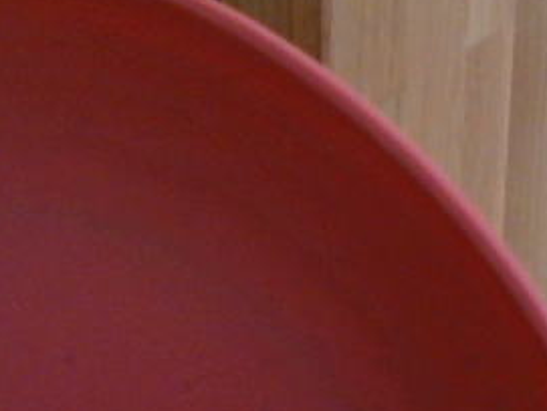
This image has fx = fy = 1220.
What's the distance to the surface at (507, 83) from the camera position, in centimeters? 40.0 cm.
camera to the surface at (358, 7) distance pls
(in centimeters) 27.2 cm.
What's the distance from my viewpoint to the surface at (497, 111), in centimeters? 39.3 cm.
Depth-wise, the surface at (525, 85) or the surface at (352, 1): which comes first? The surface at (352, 1).
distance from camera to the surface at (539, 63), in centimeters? 43.5 cm.
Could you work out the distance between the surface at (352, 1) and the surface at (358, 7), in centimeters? 0.4 cm.
